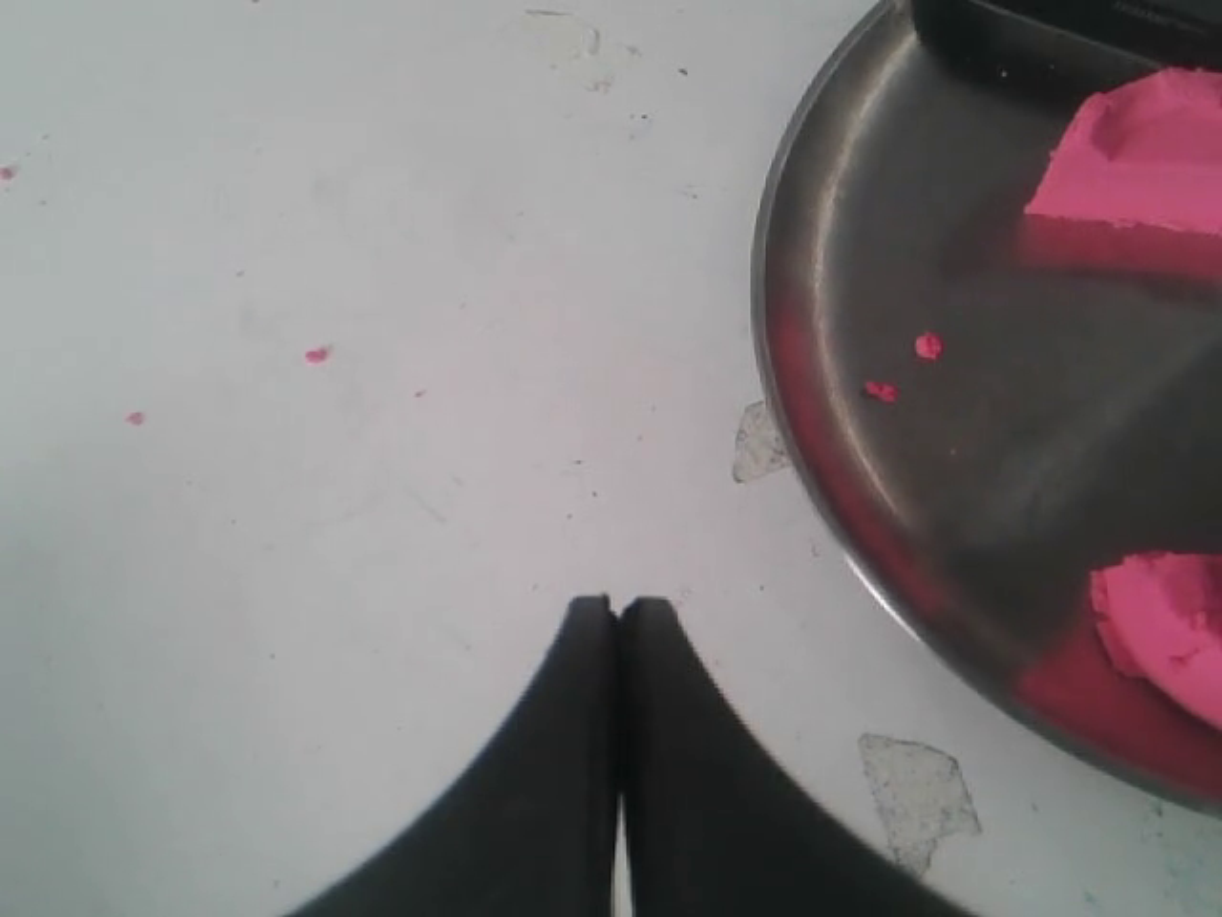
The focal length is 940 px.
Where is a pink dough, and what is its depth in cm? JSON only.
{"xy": [1138, 153], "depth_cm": 24.4}
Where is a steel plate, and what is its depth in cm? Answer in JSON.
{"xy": [1041, 453], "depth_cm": 23.5}
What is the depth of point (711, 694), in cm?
9.1
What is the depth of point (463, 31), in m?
0.329
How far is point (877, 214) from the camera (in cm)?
26.7
